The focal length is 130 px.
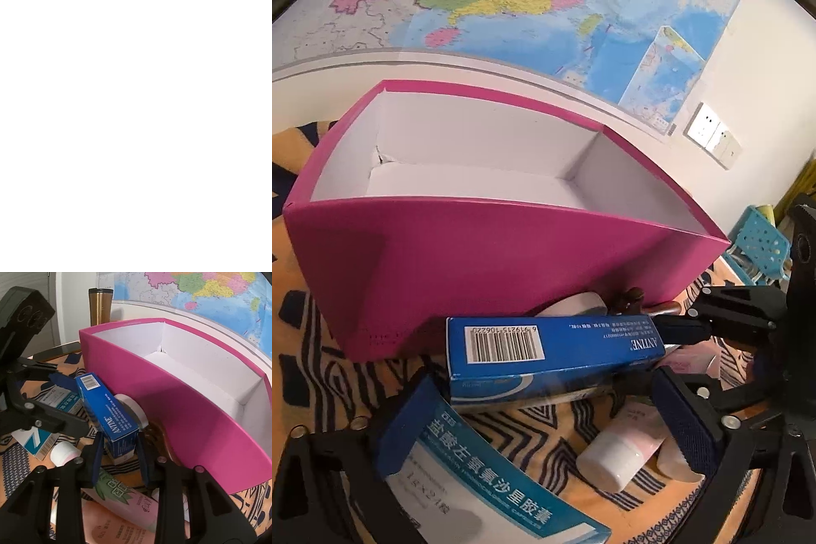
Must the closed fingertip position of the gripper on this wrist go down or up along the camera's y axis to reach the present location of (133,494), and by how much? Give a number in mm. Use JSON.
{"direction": "down", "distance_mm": 48}

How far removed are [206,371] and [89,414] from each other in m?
0.283

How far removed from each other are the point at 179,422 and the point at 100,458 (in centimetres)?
7.0

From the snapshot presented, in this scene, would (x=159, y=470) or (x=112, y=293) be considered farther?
(x=112, y=293)

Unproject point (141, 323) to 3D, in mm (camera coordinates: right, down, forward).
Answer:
(17, -182, 238)

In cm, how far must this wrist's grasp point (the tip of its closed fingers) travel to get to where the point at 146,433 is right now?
2.7

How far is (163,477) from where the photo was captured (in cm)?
7.0

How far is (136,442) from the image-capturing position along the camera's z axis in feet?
0.381

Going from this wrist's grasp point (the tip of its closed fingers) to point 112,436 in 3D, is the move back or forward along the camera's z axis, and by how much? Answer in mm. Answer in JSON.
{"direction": "back", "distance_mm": 30}

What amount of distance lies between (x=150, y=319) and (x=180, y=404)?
0.824 feet

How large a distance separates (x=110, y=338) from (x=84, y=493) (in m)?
0.245

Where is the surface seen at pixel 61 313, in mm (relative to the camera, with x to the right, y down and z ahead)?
(-714, -947, 861)

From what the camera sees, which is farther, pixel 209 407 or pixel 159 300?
pixel 159 300

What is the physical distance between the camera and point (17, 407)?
58 millimetres

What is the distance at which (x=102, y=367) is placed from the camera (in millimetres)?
158

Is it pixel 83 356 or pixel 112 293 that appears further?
pixel 112 293

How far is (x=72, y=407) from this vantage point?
0.164 m

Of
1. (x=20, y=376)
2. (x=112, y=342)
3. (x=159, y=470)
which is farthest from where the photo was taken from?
(x=112, y=342)

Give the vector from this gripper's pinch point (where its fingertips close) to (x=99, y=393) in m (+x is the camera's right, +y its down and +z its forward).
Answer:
(-0.024, -0.048, 0.004)

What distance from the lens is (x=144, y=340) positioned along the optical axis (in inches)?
11.01

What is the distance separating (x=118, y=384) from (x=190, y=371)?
228 mm

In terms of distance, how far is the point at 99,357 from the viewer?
0.150 m

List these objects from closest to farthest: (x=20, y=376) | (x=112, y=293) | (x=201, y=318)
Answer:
(x=20, y=376), (x=201, y=318), (x=112, y=293)

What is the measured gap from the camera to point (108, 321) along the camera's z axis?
364 mm

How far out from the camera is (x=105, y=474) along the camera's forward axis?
0.109 metres

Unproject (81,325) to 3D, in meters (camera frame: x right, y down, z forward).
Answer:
(-0.364, -0.585, 0.714)

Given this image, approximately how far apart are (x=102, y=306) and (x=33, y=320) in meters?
0.325
